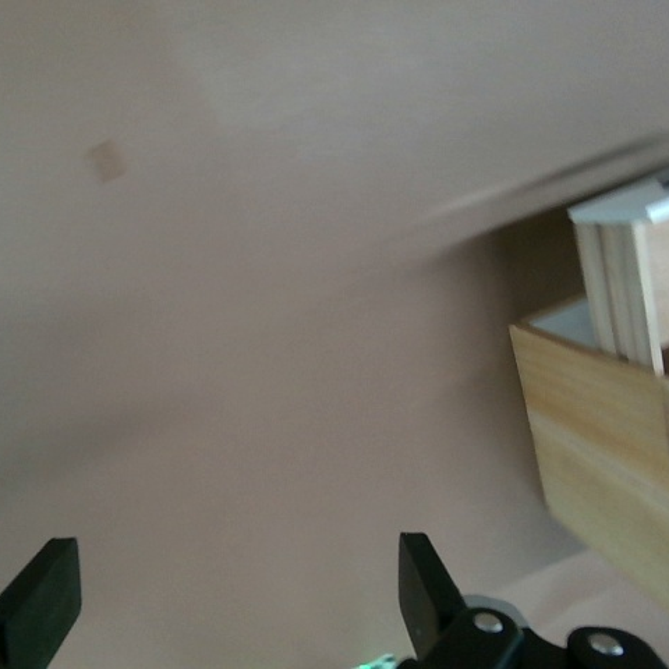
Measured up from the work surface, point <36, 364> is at 0.000m.
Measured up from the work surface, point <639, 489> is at 0.161m.
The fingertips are 0.368m off the work surface.
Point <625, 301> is 0.152m above the work surface.
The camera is 0.509m above the work surface.
